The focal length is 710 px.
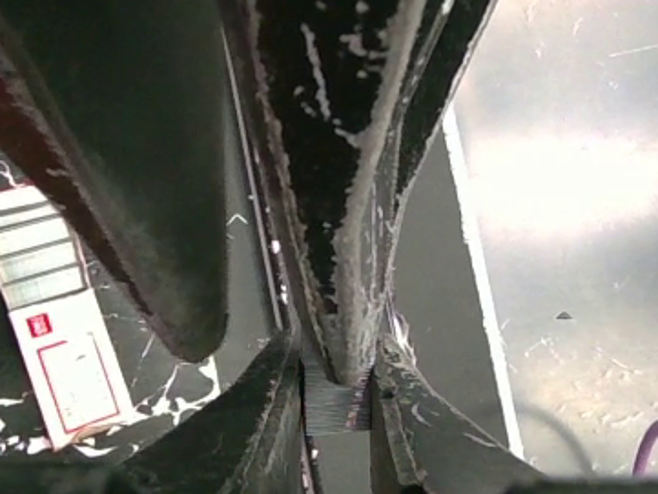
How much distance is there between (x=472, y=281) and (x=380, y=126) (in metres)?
0.37

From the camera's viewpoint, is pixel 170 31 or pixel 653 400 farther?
pixel 653 400

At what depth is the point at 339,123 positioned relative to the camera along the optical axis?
0.07 metres

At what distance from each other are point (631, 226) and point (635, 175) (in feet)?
0.12

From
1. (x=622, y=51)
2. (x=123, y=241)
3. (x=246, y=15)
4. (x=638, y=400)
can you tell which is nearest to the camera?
(x=246, y=15)

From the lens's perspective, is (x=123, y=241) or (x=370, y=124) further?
(x=123, y=241)

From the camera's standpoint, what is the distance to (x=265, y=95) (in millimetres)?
66

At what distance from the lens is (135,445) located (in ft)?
1.16

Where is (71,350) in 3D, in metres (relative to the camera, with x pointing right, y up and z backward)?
(-0.122, -0.049, -0.338)

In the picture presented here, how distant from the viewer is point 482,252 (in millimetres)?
432

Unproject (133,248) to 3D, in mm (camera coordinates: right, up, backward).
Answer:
(-25, 0, -92)

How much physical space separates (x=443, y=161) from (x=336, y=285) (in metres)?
0.35

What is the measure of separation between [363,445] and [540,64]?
0.27 meters

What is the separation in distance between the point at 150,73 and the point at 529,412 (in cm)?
38.7

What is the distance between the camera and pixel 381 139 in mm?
69

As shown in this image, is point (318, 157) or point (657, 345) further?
point (657, 345)

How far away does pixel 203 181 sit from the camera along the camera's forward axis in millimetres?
109

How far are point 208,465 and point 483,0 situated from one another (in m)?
0.07

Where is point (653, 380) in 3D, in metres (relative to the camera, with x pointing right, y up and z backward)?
(0.216, -0.088, -0.465)

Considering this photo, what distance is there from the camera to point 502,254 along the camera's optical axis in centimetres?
43.7

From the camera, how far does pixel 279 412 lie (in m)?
0.10

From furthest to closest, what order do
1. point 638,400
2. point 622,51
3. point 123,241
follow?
point 622,51 → point 638,400 → point 123,241

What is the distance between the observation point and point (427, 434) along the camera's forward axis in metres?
0.09
